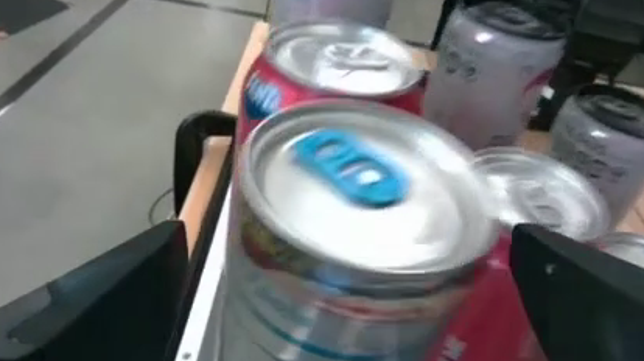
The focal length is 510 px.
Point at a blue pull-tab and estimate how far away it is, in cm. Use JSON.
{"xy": [364, 176], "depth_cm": 10.0}
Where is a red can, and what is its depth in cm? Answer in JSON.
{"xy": [329, 58], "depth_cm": 16.5}
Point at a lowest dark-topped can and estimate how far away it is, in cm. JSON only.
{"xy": [613, 134], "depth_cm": 25.1}
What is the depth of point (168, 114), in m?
1.98
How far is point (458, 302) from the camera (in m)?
0.09
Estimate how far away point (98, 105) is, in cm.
196.8
